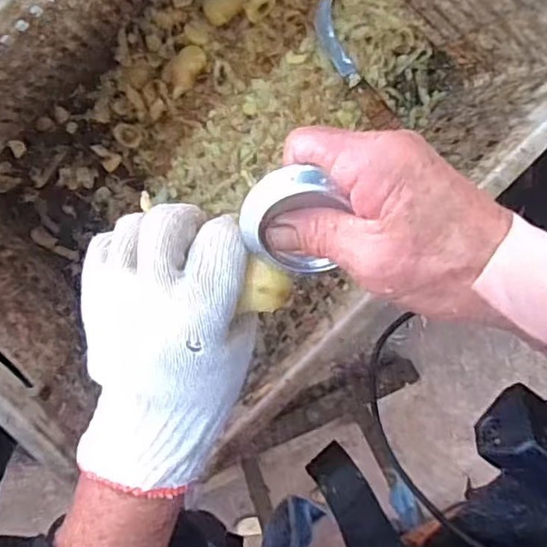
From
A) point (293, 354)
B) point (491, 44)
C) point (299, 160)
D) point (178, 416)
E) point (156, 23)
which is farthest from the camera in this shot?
point (156, 23)

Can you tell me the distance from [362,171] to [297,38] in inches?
17.05

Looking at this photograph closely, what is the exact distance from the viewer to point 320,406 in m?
0.715

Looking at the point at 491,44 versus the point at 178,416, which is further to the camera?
the point at 491,44

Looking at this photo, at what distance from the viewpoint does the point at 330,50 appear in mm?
604

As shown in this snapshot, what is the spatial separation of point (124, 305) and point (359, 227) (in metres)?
0.120

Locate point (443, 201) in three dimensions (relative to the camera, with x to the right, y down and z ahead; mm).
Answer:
(66, -30, 230)

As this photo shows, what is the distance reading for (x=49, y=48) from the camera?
18.77 inches

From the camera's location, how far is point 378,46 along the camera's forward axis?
2.036ft

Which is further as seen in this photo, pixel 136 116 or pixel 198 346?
pixel 136 116

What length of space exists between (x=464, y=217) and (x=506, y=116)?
0.973ft

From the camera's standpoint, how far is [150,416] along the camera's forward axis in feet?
0.951

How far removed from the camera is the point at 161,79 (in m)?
0.606

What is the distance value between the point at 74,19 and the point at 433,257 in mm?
400

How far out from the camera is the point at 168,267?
27.3cm

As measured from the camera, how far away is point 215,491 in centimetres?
75.7

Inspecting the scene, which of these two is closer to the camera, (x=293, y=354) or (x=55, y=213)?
(x=293, y=354)

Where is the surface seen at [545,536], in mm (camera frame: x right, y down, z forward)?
(152, 142, 382)

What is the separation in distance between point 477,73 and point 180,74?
0.317 m

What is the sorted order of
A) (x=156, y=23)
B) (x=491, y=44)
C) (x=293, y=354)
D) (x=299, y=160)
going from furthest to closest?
(x=156, y=23)
(x=491, y=44)
(x=293, y=354)
(x=299, y=160)

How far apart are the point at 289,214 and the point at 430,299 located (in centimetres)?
7.2

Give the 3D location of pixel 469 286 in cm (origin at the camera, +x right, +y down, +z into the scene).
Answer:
(7.3, 0.2, 23.0)

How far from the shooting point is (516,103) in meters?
0.484
